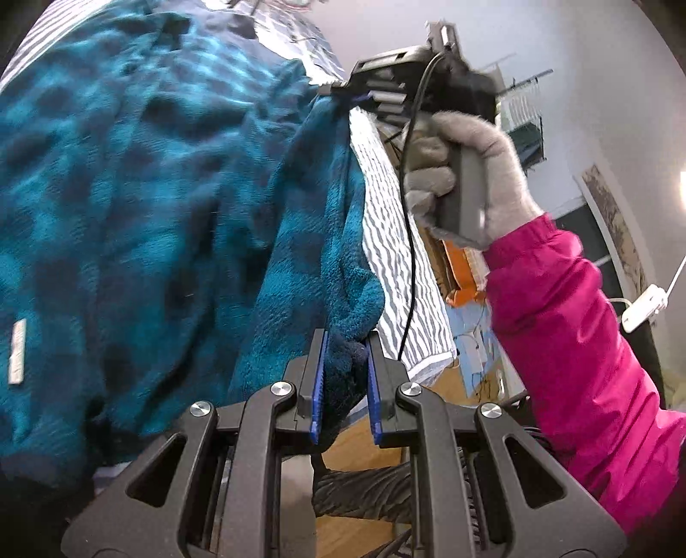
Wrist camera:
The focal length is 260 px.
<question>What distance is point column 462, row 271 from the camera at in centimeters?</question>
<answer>168.5 cm.</answer>
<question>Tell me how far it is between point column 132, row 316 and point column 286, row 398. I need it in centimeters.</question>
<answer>9.2 cm.</answer>
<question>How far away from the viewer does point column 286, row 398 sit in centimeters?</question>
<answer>7.0 cm.</answer>
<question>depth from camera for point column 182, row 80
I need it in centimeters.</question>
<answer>17.2 cm.</answer>
